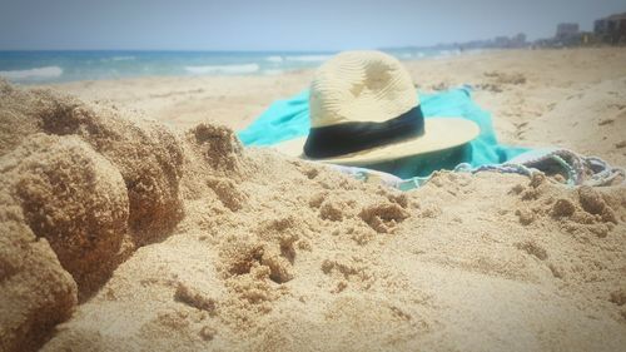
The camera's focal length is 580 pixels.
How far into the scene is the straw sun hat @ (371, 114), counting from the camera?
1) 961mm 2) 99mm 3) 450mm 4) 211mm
1
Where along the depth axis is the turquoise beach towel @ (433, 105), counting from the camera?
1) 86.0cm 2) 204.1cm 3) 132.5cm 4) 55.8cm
3
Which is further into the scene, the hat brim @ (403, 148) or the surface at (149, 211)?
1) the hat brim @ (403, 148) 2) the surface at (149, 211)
1
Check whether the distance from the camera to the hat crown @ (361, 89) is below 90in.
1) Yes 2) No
1
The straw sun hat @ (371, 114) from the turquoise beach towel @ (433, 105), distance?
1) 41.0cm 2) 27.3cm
1
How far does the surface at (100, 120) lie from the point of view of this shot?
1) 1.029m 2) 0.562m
2
